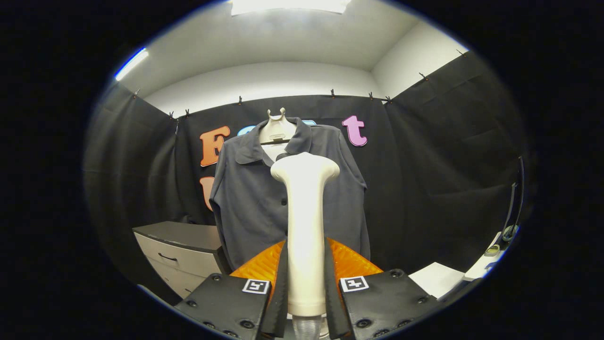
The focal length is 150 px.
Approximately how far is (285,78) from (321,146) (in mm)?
1494

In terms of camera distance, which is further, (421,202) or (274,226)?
(421,202)

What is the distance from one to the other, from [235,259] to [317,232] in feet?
1.220

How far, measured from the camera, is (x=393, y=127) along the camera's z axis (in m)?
1.174

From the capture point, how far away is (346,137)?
1121mm

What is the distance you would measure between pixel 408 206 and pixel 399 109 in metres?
0.978

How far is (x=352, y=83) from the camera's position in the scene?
150.4 cm

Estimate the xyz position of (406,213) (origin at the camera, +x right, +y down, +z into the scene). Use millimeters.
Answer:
(819, 345, 1028)

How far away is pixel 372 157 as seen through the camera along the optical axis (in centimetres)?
112.6

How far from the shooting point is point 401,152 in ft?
3.666

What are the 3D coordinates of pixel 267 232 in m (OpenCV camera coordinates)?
(-0.103, 0.172, 0.381)

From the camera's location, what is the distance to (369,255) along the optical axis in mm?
423

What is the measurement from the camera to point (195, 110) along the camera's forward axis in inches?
45.51

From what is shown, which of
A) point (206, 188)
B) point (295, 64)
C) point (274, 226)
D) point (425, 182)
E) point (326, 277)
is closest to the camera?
point (326, 277)

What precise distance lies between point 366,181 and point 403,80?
56.36 inches

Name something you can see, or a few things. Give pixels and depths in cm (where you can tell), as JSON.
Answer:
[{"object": "cream garment steamer", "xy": [305, 222], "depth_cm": 12.2}, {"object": "dark grey short-sleeved shirt", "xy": [250, 202], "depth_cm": 39.6}, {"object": "grey drawer cabinet", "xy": [177, 257]}, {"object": "cream mannequin hanger", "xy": [277, 127]}, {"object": "cable", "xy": [511, 205]}]

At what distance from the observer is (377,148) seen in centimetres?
113.9

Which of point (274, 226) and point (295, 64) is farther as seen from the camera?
point (295, 64)
